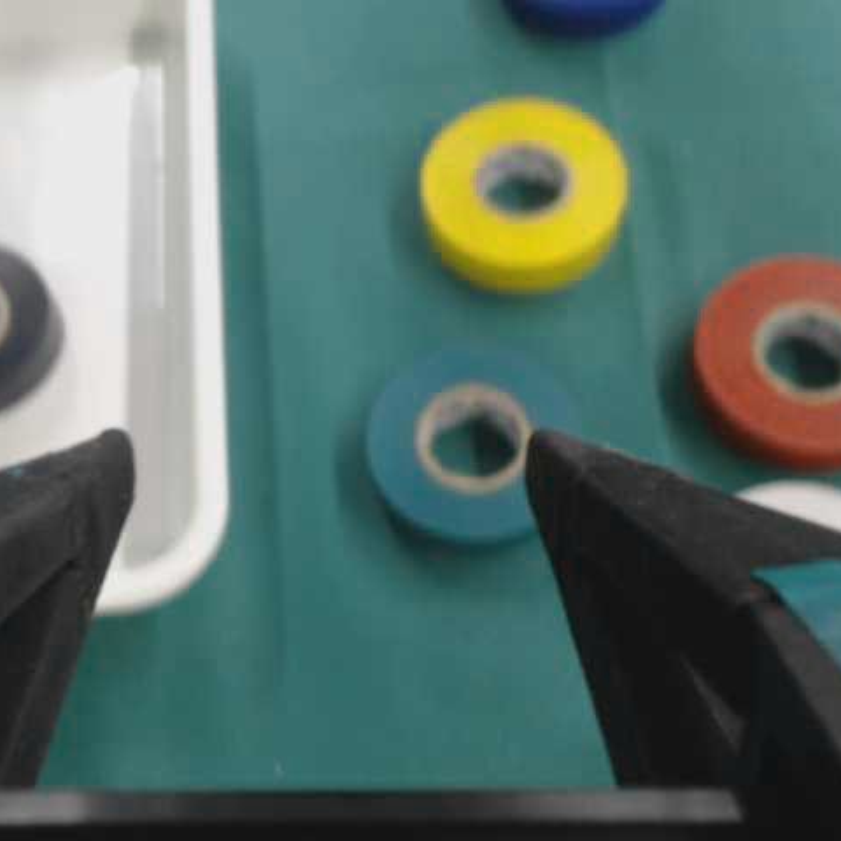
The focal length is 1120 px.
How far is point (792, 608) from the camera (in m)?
0.094
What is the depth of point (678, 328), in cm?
39.8
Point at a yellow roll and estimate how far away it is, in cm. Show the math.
Position in the image: (537, 141)
Endpoints: (421, 195), (626, 195)
Size in pixels = 626 − 421 = 205 px
Physical size ≈ 7.4 cm
Distance = focal length × physical size / size in pixels = 1120 × 7.4 / 205 = 40.4 cm
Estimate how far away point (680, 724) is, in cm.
12.4
